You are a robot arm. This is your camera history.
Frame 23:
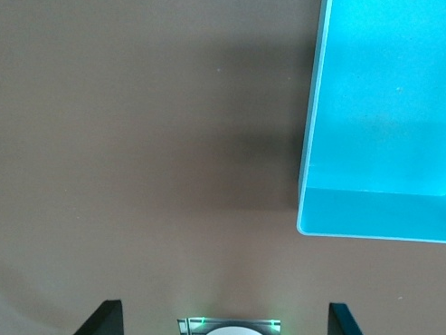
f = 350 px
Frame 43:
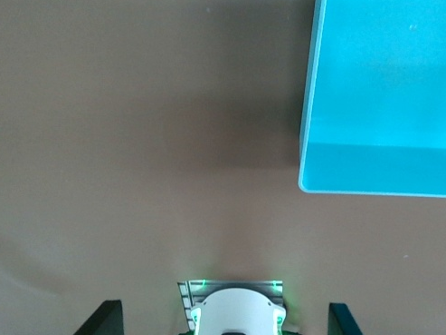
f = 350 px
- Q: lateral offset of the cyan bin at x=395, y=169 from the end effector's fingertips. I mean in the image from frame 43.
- 19.2 centimeters to the right.
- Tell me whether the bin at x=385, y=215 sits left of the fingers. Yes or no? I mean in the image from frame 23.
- No.
